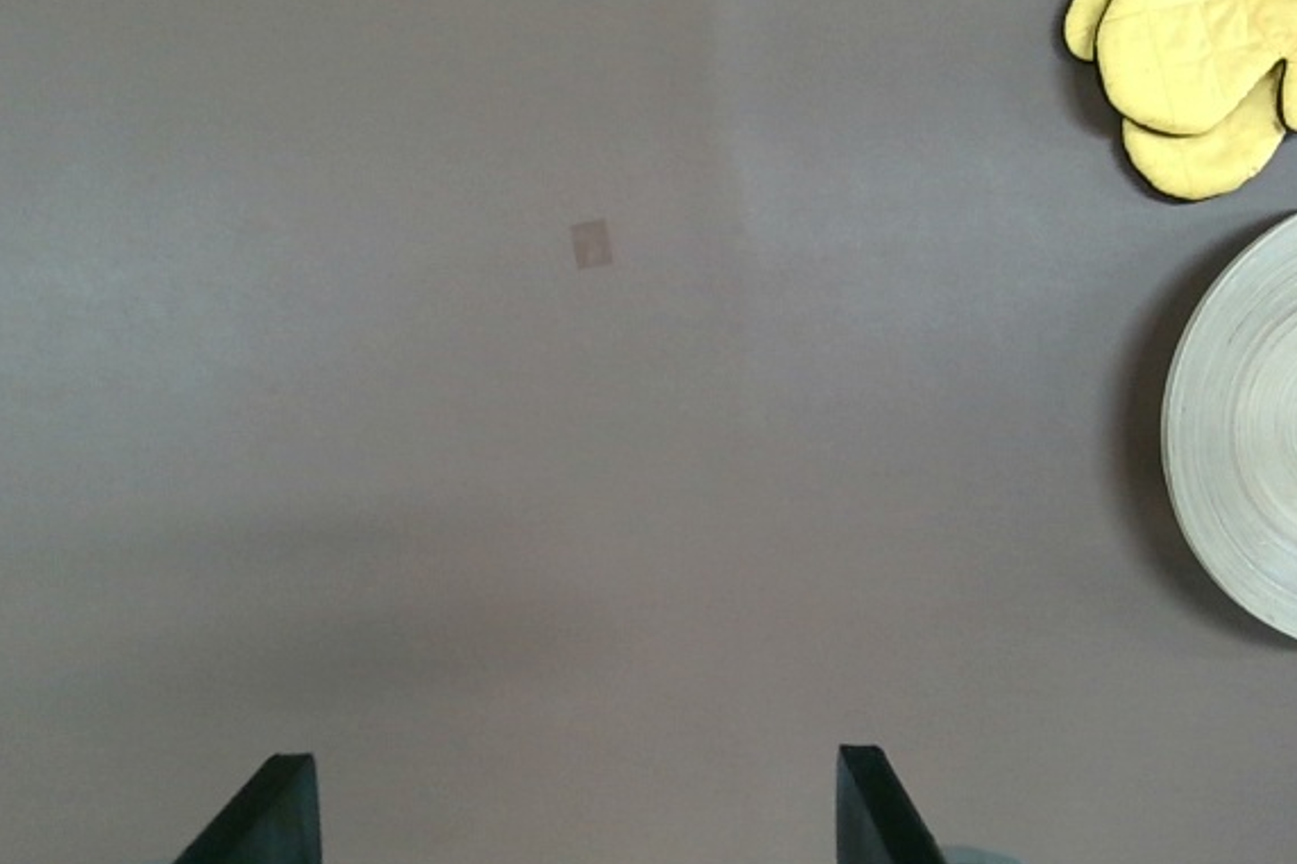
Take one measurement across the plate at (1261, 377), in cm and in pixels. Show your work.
True size ≈ 24.2 cm
Edge pixels: (1259, 239), (1259, 617)
Size in the image = 617 - 239 = 378 px
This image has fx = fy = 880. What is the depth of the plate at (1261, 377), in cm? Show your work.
Depth = focal length · true size / size in the image = 880 · 24.2 / 378 = 56.3 cm
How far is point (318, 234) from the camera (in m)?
0.582
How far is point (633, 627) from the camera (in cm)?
60.3
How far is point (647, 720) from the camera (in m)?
0.609
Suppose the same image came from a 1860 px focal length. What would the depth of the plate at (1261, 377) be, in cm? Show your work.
Depth = focal length · true size / size in the image = 1860 · 24.2 / 378 = 119.1 cm
